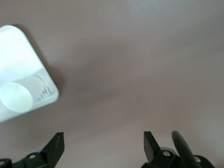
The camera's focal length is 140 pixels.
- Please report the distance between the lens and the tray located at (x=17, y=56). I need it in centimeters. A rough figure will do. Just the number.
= 35
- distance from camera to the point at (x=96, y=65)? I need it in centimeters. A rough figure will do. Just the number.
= 36
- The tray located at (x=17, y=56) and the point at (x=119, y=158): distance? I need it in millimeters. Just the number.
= 455
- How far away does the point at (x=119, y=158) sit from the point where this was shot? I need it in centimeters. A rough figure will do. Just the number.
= 49
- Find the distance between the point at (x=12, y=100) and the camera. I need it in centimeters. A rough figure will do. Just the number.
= 33
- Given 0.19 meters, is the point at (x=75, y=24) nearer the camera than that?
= Nope.
